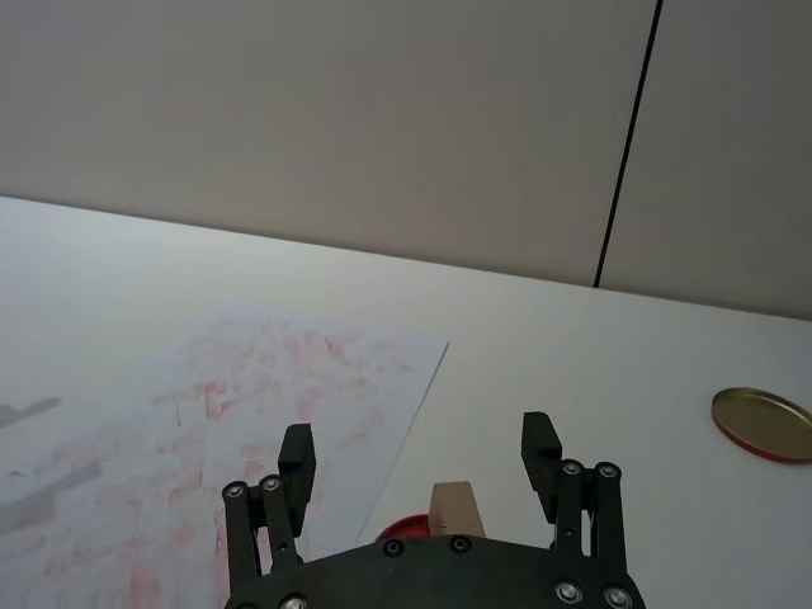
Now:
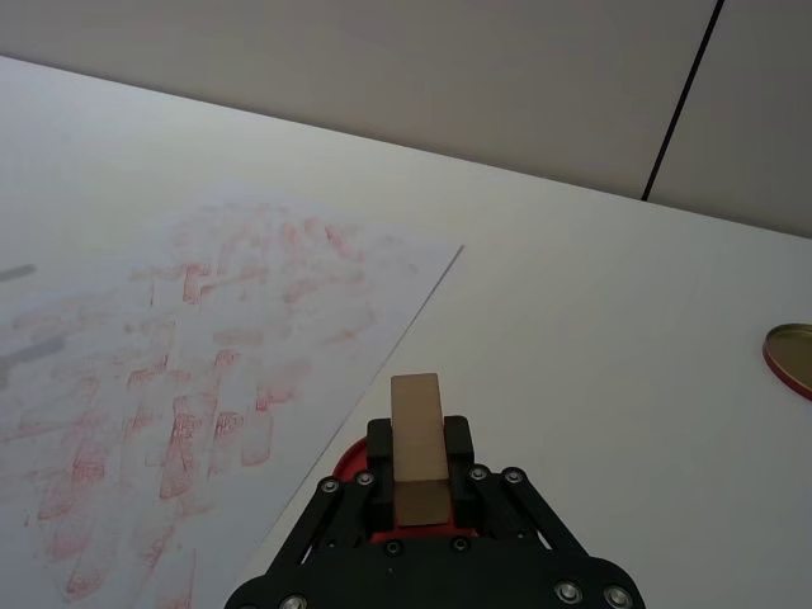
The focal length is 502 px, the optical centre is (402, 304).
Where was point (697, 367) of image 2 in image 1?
[661, 433]
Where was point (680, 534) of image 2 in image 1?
[670, 585]
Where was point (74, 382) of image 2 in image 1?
[118, 506]
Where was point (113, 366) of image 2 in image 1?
[152, 486]
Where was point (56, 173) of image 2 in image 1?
[68, 305]
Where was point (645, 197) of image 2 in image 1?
[596, 284]
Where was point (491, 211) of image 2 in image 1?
[467, 309]
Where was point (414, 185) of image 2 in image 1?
[397, 291]
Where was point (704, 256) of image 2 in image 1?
[653, 334]
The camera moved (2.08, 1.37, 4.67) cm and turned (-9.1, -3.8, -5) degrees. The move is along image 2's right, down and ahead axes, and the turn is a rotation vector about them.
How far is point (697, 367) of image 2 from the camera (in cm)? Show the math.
Same point in image 1: (661, 433)
Lens distortion: small
With the camera's turn undone = (661, 433) rotated by (9.1, 3.8, 5) degrees = (687, 377)
Shift in x = 687 - 697 = -10 px
Pixels from centre = 687 - 402 = 285 px
Depth = (focal length × move right - pixels from centre × move ahead) / shift = (502 × 2.08 - 285 × 4.67) / (-10) = (1044.16 - 1330.95) / (-10) = -286.79 / (-10) = 28.7 cm
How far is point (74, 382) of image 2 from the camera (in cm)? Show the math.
Same point in image 1: (118, 506)
Lens distortion: small
With the camera's turn undone = (118, 506) rotated by (9.1, 3.8, 5) degrees = (160, 391)
Shift in x = 160 - 74 = 86 px
Pixels from centre = 160 - 402 = -242 px
Depth = (focal length × move right - pixels from centre × move ahead) / shift = (502 × 2.08 - (-242) × 4.67) / 86 = (1044.16 - (-1130.14)) / 86 = 2174.3 / 86 = 25.3 cm
